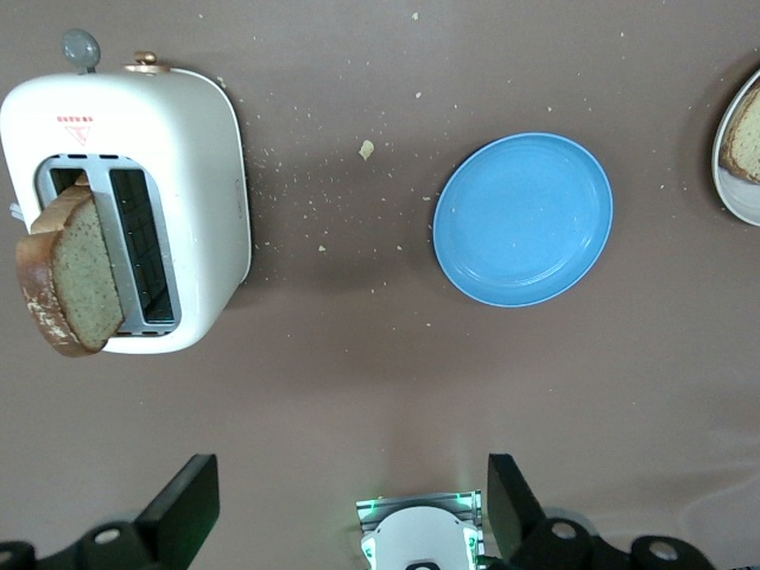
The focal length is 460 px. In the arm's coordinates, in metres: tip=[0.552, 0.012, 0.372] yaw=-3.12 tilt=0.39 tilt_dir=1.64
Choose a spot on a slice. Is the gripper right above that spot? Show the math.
Slice: at (64, 273)
Spot straight below the gripper: (365, 189)
Gap right in the image ≈ -0.195 m
Gap up in the image ≈ 0.007 m (measured parallel to the ground, though from here the point appears below the landing spot)
Image right, in the arm's axes = (cos(yaw), sin(yaw)) = (cos(-3.12), sin(-3.12)) = (-1.000, -0.022)
Image up, in the arm's axes = (-sin(yaw), cos(yaw)) = (0.022, -1.000)
Move = gap right * image right + gap up * image up = -0.195 * (-1.000, -0.022) + 0.007 * (0.022, -1.000) = (0.195, -0.003) m
Goal = tip + move = (0.552, 0.012) + (0.195, -0.003) = (0.747, 0.009) m
Length of the move = sqrt(0.195^2 + (-0.003)^2) = 0.195 m
Lined up (within 0.02 m)? 0.195 >= 0.02, so no
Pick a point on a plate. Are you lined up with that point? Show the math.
Plate: at (524, 213)
Spot straight below the gripper: (365, 189)
Gap right in the image ≈ 0.176 m
Gap up in the image ≈ -0.030 m
Image right, in the arm's axes = (cos(yaw), sin(yaw)) = (cos(-3.12), sin(-3.12)) = (-1.000, -0.022)
Image up, in the arm's axes = (-sin(yaw), cos(yaw)) = (0.022, -1.000)
Move = gap right * image right + gap up * image up = 0.176 * (-1.000, -0.022) + (-0.030) * (0.022, -1.000) = (-0.177, 0.026) m
Goal = tip + move = (0.552, 0.012) + (-0.177, 0.026) = (0.375, 0.038) m
Length of the move = sqrt((-0.177)^2 + 0.026^2) = 0.179 m
Lined up (within 0.02 m)? 0.179 >= 0.02, so no
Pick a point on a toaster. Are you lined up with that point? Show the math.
Toaster: at (149, 130)
Spot straight below the gripper: (365, 189)
Gap right in the image ≈ -0.146 m
Gap up in the image ≈ 0.088 m
Image right, in the arm's axes = (cos(yaw), sin(yaw)) = (cos(-3.12), sin(-3.12)) = (-1.000, -0.022)
Image up, in the arm's axes = (-sin(yaw), cos(yaw)) = (0.022, -1.000)
Move = gap right * image right + gap up * image up = -0.146 * (-1.000, -0.022) + 0.088 * (0.022, -1.000) = (0.148, -0.085) m
Goal = tip + move = (0.552, 0.012) + (0.148, -0.085) = (0.700, -0.073) m
Length of the move = sqrt(0.148^2 + (-0.085)^2) = 0.171 m
Lined up (within 0.02 m)? 0.171 >= 0.02, so no
